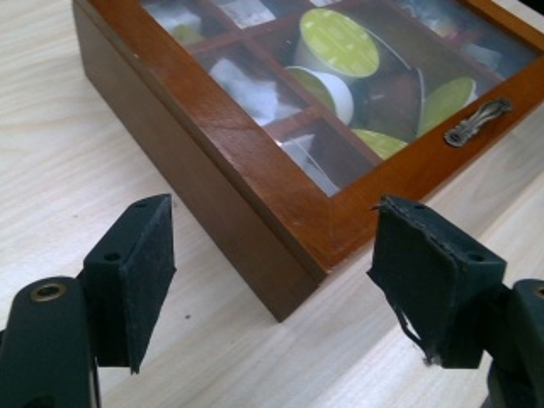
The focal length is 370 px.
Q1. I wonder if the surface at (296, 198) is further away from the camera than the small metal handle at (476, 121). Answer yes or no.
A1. no

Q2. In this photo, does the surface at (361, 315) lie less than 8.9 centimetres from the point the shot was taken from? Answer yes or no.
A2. no

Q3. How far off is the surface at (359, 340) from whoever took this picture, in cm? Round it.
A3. 18

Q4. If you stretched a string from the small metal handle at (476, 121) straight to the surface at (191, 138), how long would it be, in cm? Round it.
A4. 14

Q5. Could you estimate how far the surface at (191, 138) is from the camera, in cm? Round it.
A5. 15

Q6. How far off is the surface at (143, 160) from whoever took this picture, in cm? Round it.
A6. 20

